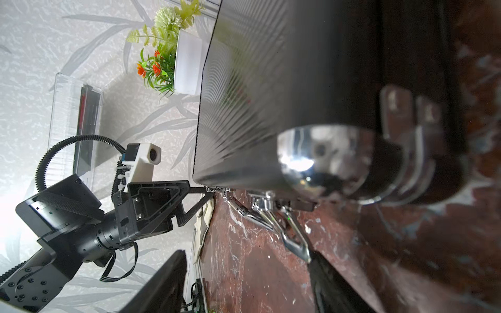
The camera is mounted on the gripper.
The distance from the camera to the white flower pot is 370 millimeters.
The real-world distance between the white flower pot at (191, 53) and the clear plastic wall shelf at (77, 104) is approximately 309 millimeters.
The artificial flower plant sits 389 millimeters from the camera.
